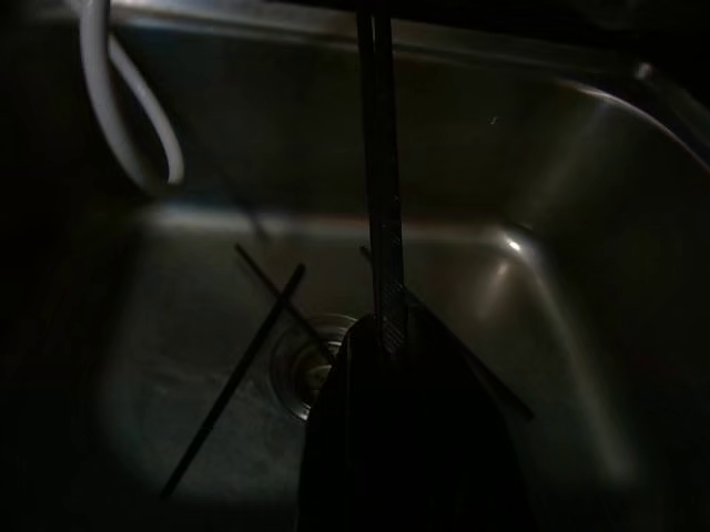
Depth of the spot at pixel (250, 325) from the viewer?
Somewhere near 0.342 metres.
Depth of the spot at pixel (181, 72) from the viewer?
Somewhere near 0.266 metres.
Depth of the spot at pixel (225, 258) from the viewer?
Somewhere near 0.368 metres.
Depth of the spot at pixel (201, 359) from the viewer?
Somewhere near 0.322 metres.
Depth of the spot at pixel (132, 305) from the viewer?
Somewhere near 0.336 metres.
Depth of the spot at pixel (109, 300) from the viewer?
Somewhere near 0.333 metres.
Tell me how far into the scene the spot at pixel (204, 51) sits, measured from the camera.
The camera is 0.259 metres from the spot at pixel (204, 51).
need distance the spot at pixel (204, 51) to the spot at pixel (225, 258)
Just about 0.164 metres.
